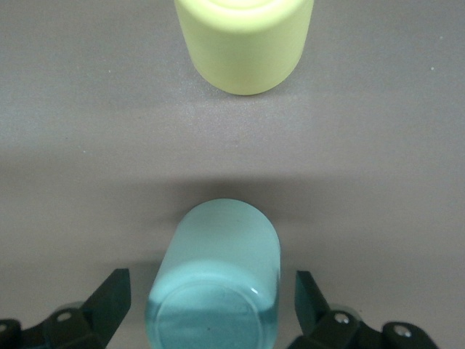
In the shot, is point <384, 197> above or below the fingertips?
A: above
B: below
A: above

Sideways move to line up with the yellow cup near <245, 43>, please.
Right by 1.5 cm

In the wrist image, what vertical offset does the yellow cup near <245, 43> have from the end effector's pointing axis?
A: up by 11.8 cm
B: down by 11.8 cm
A: up by 11.8 cm

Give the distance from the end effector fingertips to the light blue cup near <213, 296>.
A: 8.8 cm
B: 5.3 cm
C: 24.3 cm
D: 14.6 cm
B: 5.3 cm

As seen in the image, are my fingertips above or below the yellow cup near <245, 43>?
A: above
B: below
B: below

